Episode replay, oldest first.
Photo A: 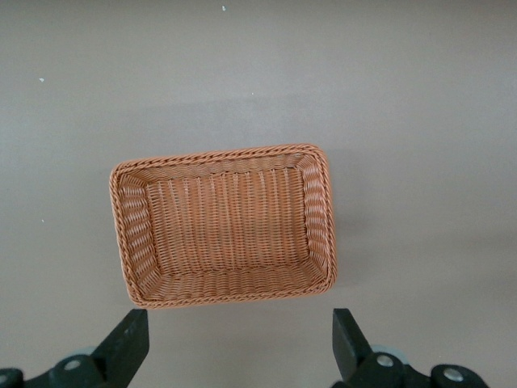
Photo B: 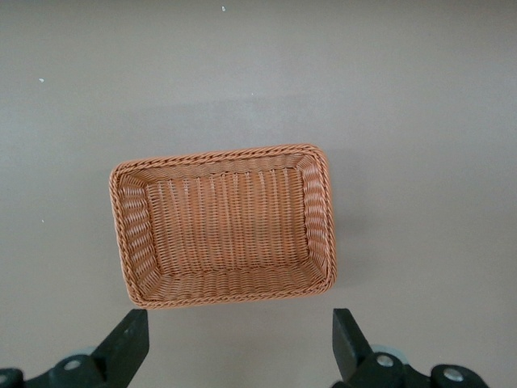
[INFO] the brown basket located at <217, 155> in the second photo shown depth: 483 millimetres
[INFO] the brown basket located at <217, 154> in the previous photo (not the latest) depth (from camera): 482 millimetres
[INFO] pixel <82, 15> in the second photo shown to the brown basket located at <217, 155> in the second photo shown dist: 334 millimetres
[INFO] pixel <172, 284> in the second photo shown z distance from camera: 548 millimetres
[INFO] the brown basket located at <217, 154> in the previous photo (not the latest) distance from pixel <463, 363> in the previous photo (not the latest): 601 millimetres
